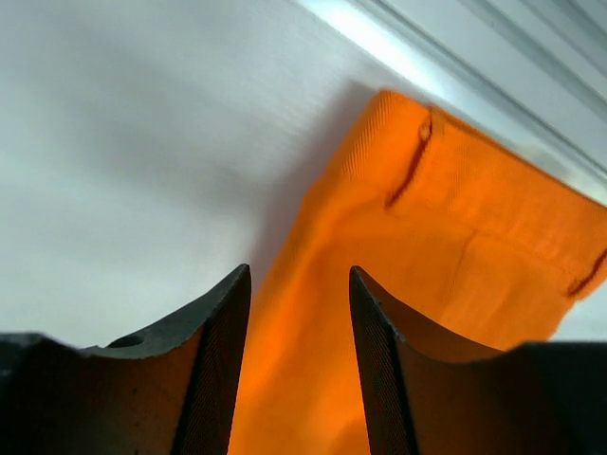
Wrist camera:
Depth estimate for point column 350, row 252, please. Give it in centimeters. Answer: That's 20.6 centimeters.
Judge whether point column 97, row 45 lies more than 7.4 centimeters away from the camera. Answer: yes
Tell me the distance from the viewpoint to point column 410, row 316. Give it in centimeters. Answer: Roughly 9.2 centimeters.
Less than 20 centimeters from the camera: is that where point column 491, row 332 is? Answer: no
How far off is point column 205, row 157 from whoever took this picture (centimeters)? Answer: Maybe 19.1 centimeters.
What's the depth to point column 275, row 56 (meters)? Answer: The camera is 0.175 meters from point column 275, row 56.
